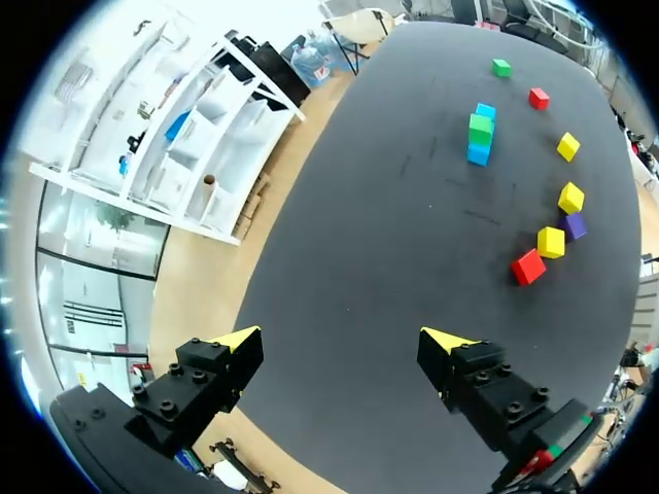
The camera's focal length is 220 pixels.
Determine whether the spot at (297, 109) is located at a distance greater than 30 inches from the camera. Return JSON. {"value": true}
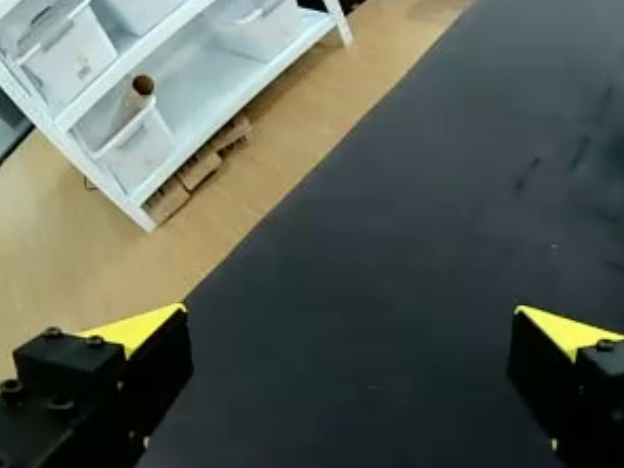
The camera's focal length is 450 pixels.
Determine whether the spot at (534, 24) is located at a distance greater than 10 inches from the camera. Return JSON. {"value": true}
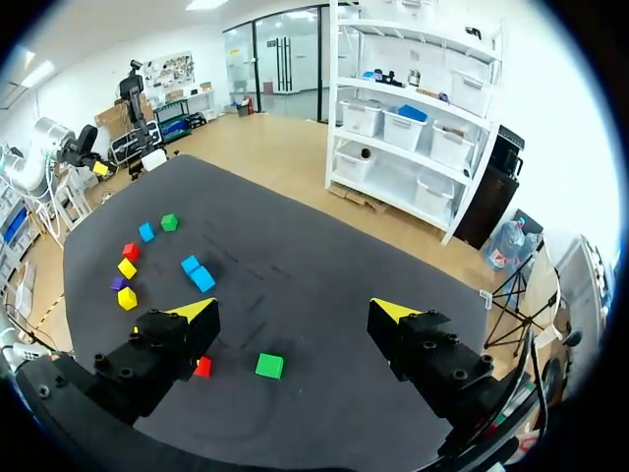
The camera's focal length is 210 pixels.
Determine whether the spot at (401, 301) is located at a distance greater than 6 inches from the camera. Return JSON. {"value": true}
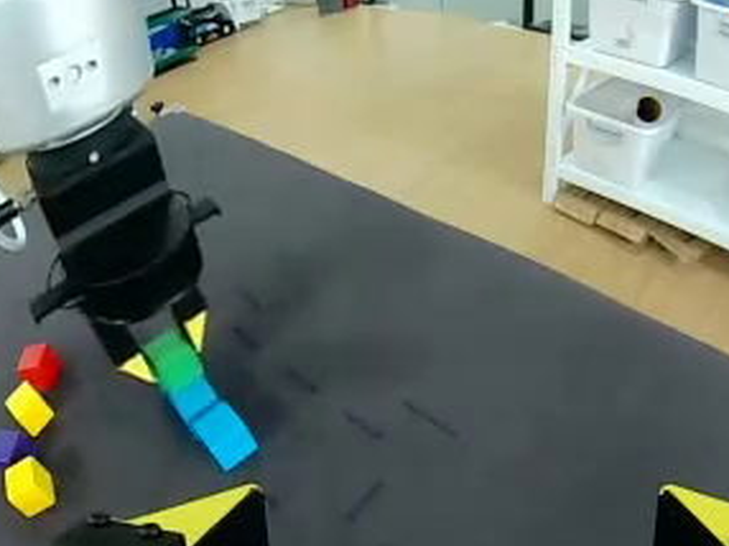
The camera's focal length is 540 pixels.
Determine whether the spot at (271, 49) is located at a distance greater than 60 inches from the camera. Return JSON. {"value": true}
